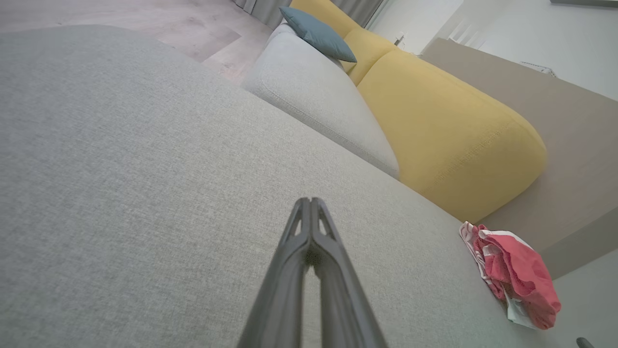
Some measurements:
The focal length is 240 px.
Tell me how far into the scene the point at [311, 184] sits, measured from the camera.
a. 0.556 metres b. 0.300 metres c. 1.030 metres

b

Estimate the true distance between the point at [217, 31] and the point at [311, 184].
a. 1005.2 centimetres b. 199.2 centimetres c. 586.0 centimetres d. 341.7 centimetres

b

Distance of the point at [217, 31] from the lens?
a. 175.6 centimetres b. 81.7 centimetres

a

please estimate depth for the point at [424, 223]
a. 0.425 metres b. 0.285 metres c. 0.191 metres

a

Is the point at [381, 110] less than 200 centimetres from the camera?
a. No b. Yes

b

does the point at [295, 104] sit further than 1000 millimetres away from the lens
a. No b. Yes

a

